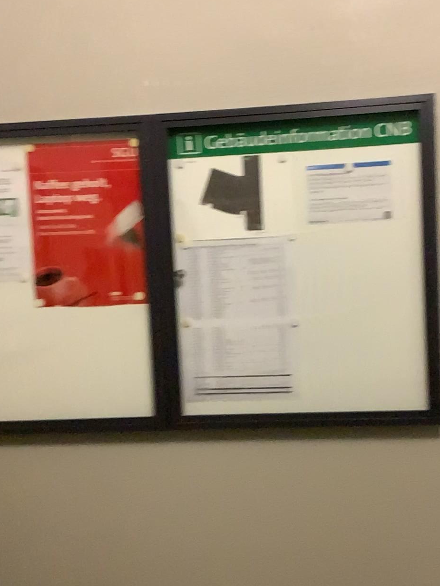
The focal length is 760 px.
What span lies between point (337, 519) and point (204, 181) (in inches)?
51.1

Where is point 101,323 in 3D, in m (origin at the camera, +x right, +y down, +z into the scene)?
(-0.43, 0.11, 2.78)

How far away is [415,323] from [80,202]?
4.15 ft

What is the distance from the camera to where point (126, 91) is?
107 inches

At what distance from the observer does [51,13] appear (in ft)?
8.95

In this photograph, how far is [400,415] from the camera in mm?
2604

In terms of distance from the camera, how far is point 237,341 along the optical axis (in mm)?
2703

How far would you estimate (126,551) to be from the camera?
2.82 metres

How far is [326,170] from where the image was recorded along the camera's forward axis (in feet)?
8.59

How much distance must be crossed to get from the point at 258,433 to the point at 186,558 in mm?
540

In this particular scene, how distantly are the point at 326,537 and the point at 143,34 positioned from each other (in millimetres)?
1903

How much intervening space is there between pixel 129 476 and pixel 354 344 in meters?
0.96

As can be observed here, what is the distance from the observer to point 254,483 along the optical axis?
2739 millimetres

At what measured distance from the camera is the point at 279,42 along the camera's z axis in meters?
2.62

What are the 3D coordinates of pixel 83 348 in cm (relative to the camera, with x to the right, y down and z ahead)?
(-50, 20, 279)

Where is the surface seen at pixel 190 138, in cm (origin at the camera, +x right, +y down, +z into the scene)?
(-10, -55, 268)

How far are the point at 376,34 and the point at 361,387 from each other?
1.22 metres

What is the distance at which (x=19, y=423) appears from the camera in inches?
112
